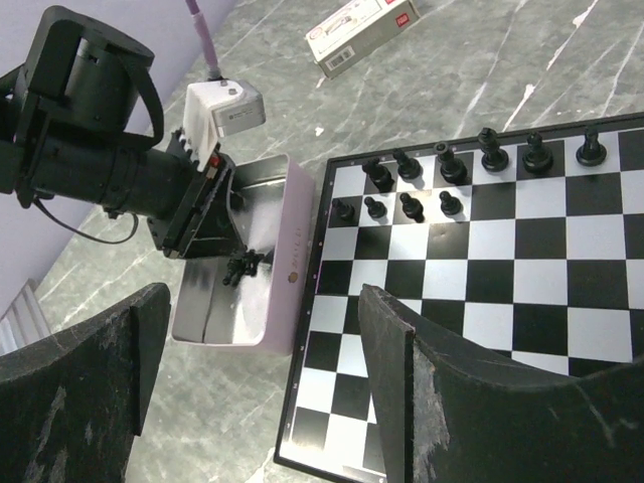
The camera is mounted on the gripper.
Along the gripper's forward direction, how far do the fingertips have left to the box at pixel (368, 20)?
approximately 395 millimeters

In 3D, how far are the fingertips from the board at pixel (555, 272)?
approximately 239 millimeters

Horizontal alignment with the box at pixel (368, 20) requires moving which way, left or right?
right

